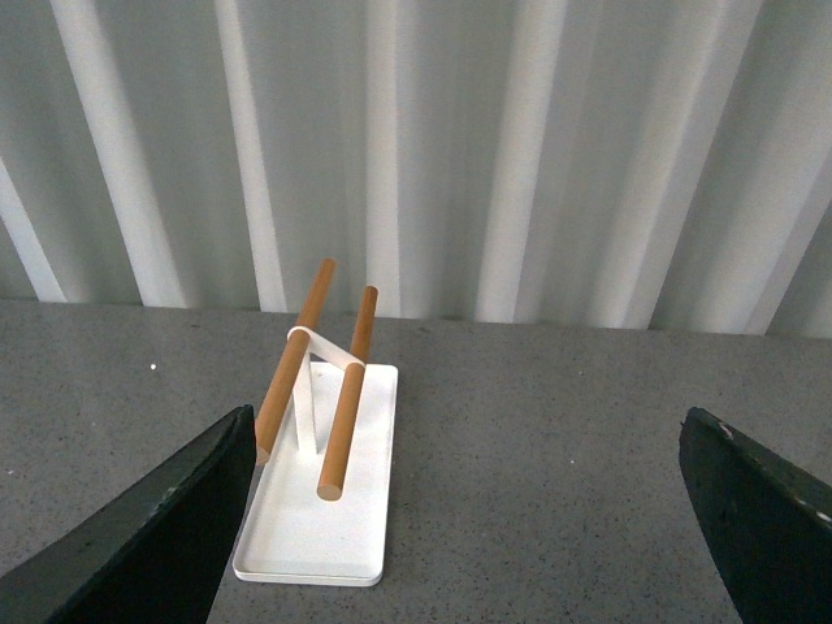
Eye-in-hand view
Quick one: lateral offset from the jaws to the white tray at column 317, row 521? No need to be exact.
9 centimeters to the left
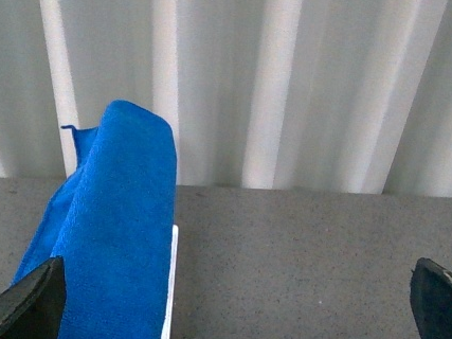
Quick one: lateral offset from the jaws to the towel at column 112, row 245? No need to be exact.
7 centimeters to the left
